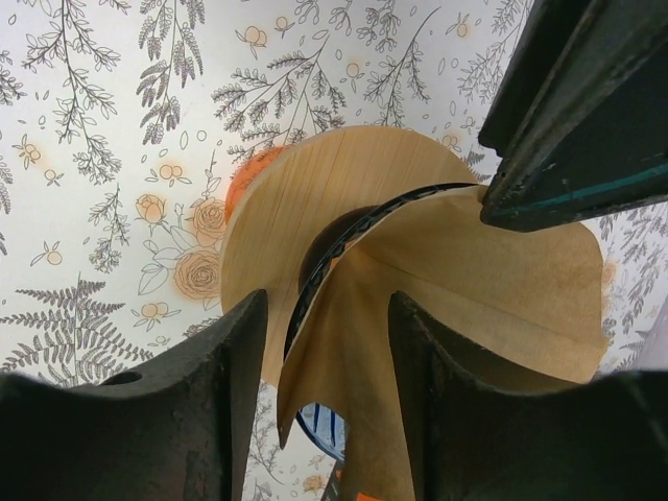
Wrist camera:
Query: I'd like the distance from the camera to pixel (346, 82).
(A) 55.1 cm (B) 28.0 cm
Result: B
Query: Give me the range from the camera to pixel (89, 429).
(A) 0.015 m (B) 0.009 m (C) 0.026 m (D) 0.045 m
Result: D
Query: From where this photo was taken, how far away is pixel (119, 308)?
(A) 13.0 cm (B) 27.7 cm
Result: B
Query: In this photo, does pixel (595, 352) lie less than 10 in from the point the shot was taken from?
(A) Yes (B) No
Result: A
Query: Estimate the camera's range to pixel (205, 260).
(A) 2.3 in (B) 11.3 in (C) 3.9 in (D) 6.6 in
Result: B
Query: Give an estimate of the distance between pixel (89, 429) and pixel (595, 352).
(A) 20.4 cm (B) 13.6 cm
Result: B
